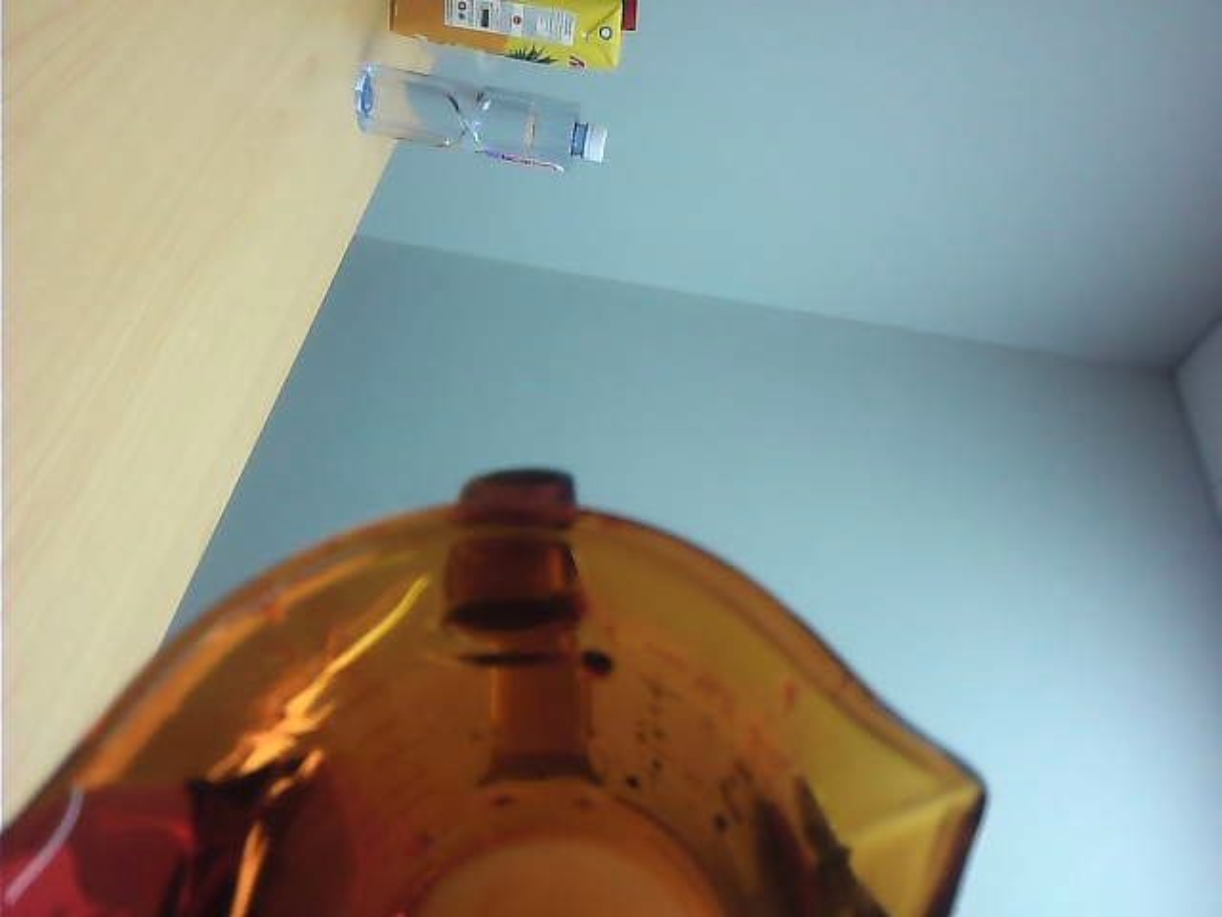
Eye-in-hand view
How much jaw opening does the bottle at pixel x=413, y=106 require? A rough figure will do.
The real width of the bottle at pixel x=413, y=106 is roughly 2 inches.
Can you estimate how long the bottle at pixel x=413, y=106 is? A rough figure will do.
From one end to the other, the bottle at pixel x=413, y=106 is roughly 9 inches.
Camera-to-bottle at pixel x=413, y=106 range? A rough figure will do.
From the viewpoint of this photo, the bottle at pixel x=413, y=106 is 32 inches away.
